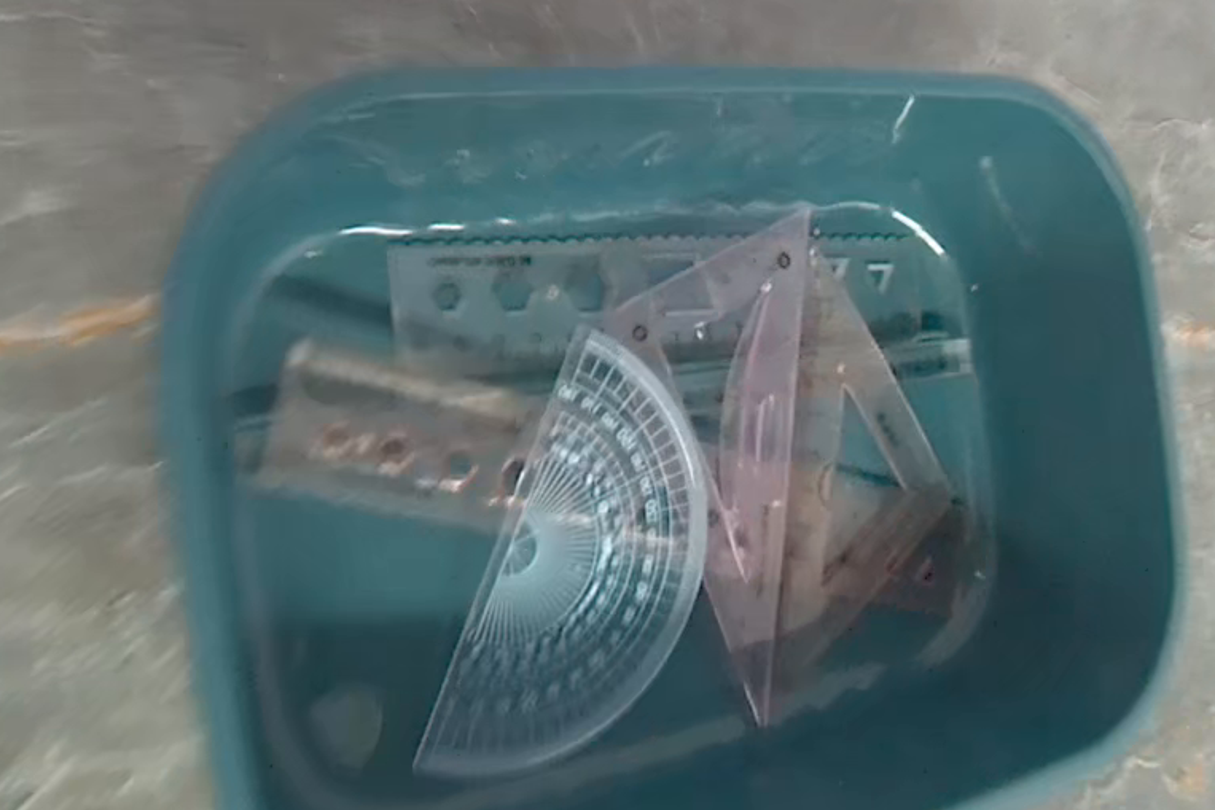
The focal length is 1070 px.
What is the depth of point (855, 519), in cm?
31.9
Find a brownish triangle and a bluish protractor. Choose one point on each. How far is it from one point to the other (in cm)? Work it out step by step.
Brownish triangle: pixel (765, 459), depth ≈ 30.7 cm
Bluish protractor: pixel (589, 562), depth ≈ 28.0 cm
Gap in the image plane ≈ 5.4 cm
Depth gap = 30.7 - 28.0 = 2.7 cm
Straight-line distance = √(gap in the image plane² + depth gap²) = √(5.4² + 2.7²) = 6.0 cm
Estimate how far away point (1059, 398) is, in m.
0.32
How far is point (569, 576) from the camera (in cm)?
27.8
